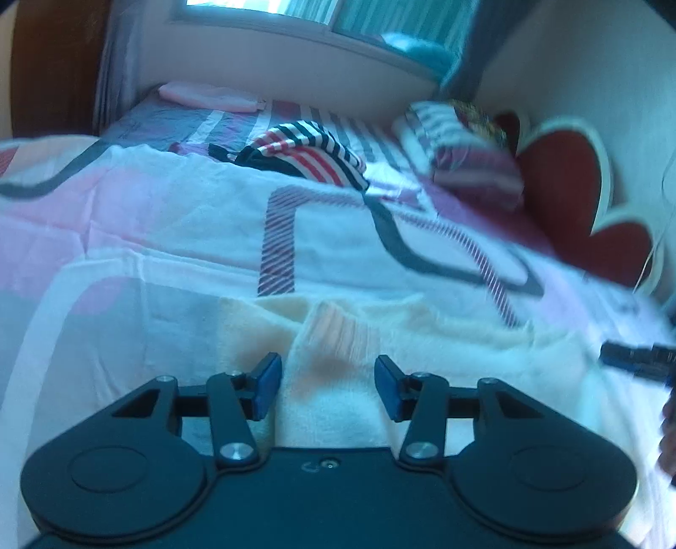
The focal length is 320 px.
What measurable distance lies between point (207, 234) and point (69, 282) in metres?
0.112

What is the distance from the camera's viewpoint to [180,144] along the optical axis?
80.9cm

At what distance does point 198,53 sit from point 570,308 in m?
1.809

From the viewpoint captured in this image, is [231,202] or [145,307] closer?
[145,307]

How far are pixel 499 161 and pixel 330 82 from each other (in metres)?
0.970

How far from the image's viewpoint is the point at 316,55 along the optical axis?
4.351 feet

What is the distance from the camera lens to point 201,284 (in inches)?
7.54

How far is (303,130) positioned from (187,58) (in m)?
1.148

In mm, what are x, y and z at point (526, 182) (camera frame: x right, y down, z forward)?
(1035, -554, 1371)

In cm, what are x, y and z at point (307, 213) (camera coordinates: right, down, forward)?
(-2.2, -6.8, 28.7)

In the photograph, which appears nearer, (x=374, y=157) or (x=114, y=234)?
(x=114, y=234)

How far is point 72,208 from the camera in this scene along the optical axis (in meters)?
0.187

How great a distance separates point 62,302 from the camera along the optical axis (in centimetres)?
14.0

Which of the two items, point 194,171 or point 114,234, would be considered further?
point 194,171

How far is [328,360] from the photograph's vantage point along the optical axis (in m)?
0.163

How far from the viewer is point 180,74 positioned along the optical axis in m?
1.240

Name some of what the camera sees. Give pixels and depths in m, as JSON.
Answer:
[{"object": "small cream knitted sweater", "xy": [423, 338], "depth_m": 0.221}, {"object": "patterned bedspread", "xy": [190, 220], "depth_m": 0.229}, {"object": "pink pillow", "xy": [207, 95], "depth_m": 1.167}, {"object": "red headboard", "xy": [562, 190], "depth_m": 1.151}]

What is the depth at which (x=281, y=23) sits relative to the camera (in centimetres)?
117.7
